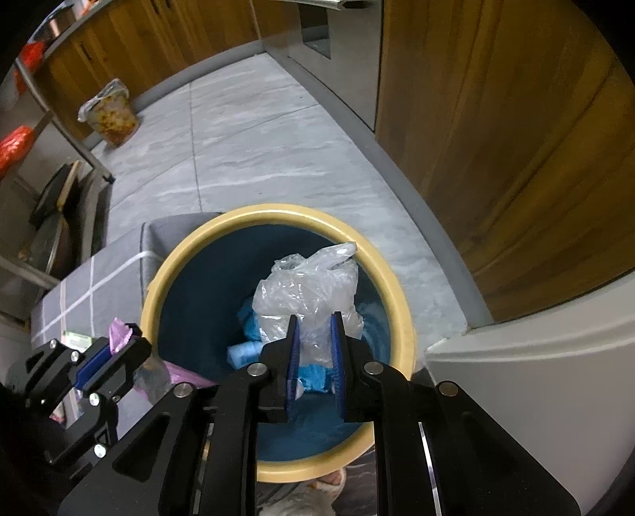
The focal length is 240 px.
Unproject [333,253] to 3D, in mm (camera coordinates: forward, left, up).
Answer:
(144, -9, 5)

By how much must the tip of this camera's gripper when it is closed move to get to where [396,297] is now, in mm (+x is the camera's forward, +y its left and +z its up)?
(61, -63, 8)

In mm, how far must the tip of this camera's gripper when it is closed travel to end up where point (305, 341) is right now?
19

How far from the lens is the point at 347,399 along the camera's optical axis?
67 millimetres

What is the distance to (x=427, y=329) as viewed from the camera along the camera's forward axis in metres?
0.431

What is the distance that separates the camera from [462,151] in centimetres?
25.7

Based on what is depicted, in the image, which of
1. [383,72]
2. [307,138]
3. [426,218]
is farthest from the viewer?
[307,138]

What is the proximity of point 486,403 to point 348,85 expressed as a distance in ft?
2.123

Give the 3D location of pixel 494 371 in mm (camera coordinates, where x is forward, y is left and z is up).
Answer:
(192, -190, -117)

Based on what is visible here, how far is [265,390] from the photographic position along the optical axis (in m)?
0.071

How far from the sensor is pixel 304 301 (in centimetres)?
12.6

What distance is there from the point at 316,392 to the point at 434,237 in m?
0.358

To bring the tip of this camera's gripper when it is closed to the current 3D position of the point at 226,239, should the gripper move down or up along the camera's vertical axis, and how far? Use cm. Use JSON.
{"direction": "up", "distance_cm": 6.0}

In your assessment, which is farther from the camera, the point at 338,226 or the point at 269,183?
the point at 269,183

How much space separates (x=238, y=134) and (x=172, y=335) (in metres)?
0.667

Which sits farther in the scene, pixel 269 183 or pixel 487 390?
pixel 269 183

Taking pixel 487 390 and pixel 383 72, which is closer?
pixel 487 390

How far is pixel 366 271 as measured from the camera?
0.692 feet

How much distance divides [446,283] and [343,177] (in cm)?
34.2

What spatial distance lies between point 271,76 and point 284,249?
3.217 ft

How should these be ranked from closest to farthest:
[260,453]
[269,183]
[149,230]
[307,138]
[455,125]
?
[260,453] < [455,125] < [149,230] < [269,183] < [307,138]

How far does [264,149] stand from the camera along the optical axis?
2.077ft

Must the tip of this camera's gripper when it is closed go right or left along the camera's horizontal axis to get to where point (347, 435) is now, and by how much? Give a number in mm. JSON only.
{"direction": "right", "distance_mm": 24}

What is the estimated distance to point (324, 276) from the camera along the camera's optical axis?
0.123 m

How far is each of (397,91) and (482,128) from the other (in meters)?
0.174

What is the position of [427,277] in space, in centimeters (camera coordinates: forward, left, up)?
(46.5, -22.4, -3.1)

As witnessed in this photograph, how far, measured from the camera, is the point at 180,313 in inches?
9.64
